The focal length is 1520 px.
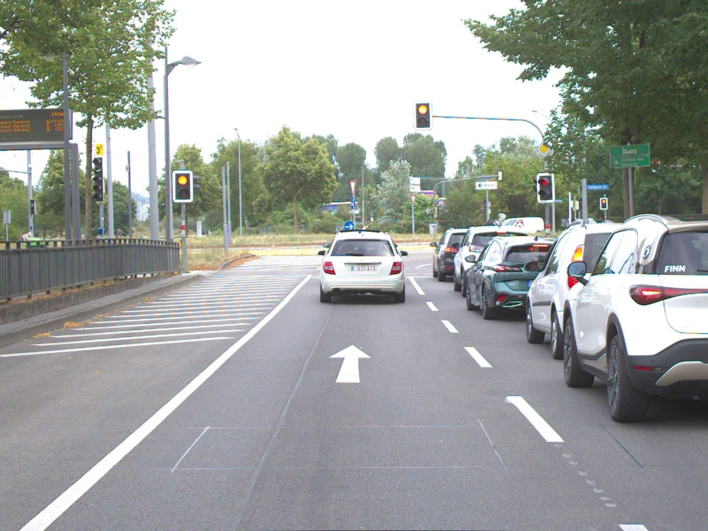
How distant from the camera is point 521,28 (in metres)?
32.5

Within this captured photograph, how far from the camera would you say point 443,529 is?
25.2ft

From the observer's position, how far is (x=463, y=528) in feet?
25.4

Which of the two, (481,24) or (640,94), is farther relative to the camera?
(481,24)

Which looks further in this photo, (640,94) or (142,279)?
(142,279)

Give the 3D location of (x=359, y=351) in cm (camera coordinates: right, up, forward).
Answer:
(7, -106, 1884)

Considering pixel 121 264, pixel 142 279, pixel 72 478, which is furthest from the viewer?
pixel 142 279

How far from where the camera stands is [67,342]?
20.2 metres

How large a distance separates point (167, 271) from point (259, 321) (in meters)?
14.7

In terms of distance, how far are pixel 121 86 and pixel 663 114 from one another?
36.7ft

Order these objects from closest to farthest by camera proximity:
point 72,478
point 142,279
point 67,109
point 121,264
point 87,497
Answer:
point 87,497 → point 72,478 → point 67,109 → point 121,264 → point 142,279

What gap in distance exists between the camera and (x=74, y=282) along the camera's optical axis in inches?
1060

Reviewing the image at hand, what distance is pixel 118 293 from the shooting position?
3051cm

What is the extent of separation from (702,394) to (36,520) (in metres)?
5.56

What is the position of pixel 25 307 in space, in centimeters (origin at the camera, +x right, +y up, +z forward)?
(-485, -62, 2250)

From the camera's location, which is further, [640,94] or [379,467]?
[640,94]

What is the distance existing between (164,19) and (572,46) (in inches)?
341

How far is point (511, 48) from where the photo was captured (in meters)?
31.9

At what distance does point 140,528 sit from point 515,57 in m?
25.5

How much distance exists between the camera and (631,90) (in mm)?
30072

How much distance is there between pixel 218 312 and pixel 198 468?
59.0ft

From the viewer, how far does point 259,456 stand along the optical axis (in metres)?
10.0

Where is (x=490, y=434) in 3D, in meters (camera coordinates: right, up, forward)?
(1.01, -1.24, 11.22)
